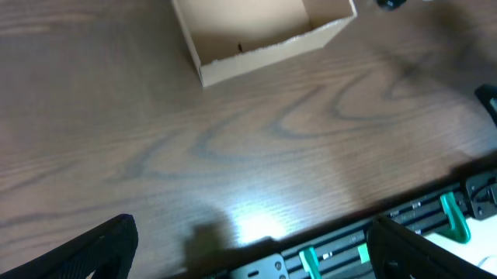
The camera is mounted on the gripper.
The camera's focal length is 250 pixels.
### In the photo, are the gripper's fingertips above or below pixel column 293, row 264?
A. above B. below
A. above

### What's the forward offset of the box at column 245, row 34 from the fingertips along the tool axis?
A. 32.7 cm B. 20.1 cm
A. 32.7 cm

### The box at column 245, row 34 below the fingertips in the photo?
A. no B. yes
A. no

